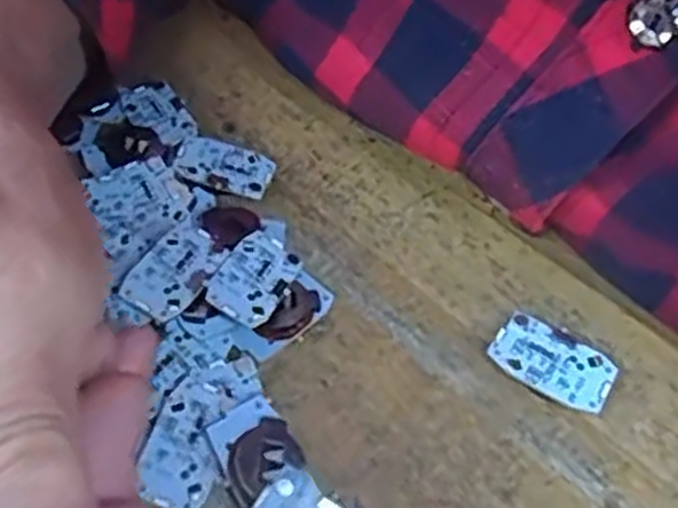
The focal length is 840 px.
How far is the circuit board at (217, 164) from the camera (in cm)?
26.3
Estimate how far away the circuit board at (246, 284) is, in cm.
22.6
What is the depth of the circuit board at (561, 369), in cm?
22.0
